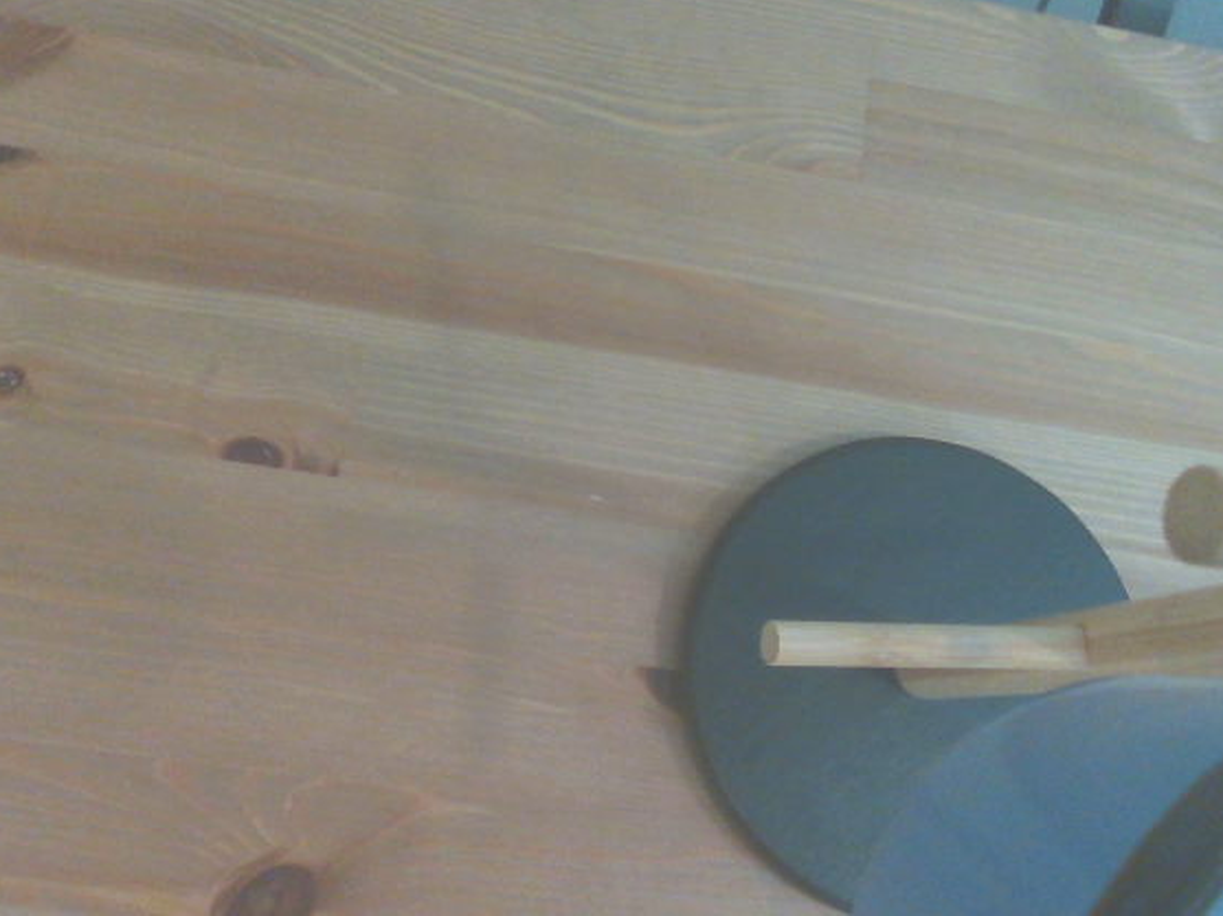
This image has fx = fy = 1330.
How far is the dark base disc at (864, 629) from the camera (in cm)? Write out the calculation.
Physical size ≈ 14.7 cm
Edge pixels: (716, 797), (1009, 466)
Size in pixels = √((1009 - 716)² + (797 - 466)²) = 442 px
Distance from the camera = focal length · physical size / size in pixels = 1330 · 14.7 / 442 = 44.2 cm
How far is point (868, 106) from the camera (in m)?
0.494
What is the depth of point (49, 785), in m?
0.393
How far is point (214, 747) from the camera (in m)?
0.402
